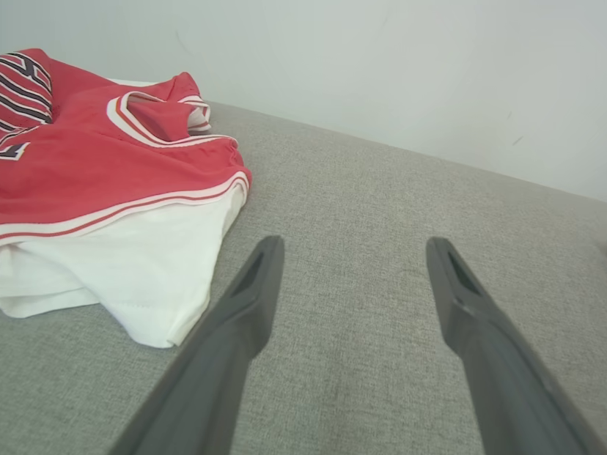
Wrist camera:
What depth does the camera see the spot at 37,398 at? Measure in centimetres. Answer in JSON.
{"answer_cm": 16.0}
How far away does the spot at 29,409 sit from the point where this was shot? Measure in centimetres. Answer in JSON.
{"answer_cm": 15.6}
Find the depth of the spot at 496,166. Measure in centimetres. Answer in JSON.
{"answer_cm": 59.3}
